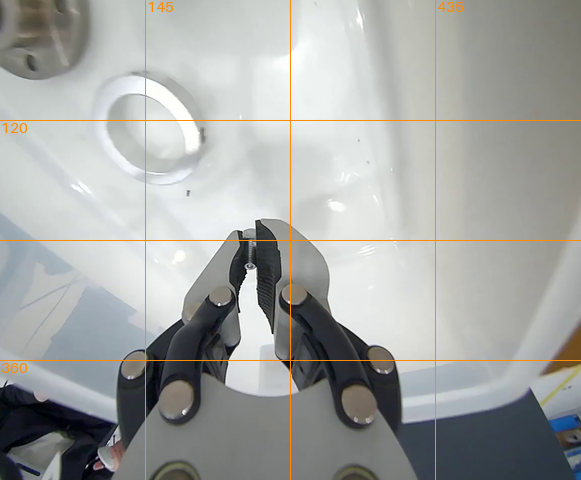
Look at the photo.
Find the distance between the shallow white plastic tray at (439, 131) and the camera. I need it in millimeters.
about 124 millimetres

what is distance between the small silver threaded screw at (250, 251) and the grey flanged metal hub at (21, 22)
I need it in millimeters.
about 125 millimetres

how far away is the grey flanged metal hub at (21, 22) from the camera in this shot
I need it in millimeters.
about 67 millimetres

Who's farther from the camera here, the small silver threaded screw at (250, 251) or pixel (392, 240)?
pixel (392, 240)

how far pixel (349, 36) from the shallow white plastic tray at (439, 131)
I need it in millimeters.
about 65 millimetres

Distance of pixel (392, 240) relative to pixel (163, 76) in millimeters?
about 165 millimetres

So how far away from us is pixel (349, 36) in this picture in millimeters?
about 95 millimetres

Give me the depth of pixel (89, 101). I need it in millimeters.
about 103 millimetres

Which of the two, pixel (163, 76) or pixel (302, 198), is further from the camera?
pixel (302, 198)

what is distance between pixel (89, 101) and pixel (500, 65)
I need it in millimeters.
about 189 millimetres

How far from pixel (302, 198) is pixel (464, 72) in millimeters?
about 97 millimetres

